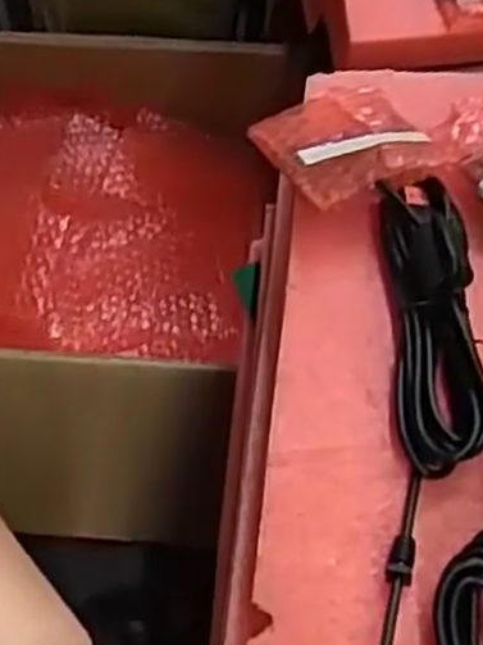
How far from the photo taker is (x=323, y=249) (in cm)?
46.5

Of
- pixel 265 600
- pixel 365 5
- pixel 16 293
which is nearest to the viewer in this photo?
pixel 265 600

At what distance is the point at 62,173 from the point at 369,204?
1.525 ft

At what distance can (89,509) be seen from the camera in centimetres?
72.5

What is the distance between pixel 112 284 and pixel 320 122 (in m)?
0.367

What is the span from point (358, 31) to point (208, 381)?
25.9 centimetres

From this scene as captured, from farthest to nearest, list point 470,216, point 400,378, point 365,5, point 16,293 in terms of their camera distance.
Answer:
point 16,293, point 365,5, point 470,216, point 400,378

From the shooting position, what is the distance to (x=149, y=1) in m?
0.942

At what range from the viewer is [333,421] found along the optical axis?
414 mm

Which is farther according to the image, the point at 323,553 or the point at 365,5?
the point at 365,5

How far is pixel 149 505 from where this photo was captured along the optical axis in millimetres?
719

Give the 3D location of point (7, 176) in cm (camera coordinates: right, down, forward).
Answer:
(-21.2, -13.1, 85.4)

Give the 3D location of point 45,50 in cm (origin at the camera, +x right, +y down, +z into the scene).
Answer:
(-17.2, -23.6, 83.5)

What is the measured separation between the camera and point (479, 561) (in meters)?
0.361

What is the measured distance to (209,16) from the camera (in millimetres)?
959

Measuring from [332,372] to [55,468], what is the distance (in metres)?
0.353

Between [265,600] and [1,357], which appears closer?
[265,600]

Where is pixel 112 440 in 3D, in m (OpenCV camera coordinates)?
(-0.098, 0.089, 0.705)

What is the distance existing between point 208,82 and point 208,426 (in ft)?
1.079

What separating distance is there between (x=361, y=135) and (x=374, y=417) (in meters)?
0.150

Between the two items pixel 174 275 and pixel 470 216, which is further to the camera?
pixel 174 275

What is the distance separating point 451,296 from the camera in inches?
16.74

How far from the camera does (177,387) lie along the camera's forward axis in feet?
2.262
